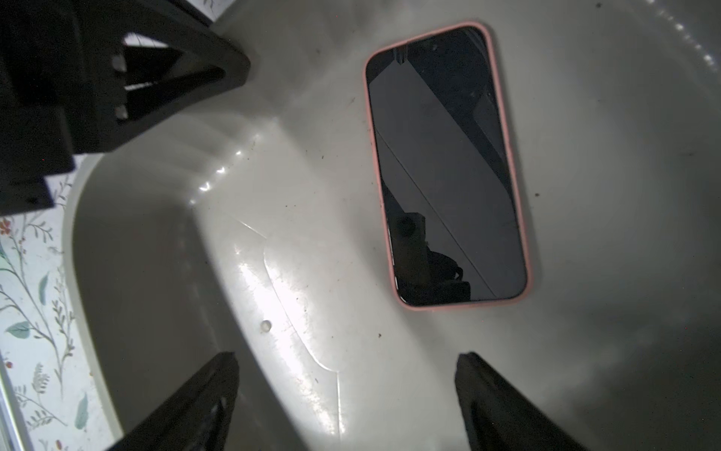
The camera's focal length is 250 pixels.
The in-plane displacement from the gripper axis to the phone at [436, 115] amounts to 5.1 cm to the right and 7.3 cm up.
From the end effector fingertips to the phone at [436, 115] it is 13.5 cm.
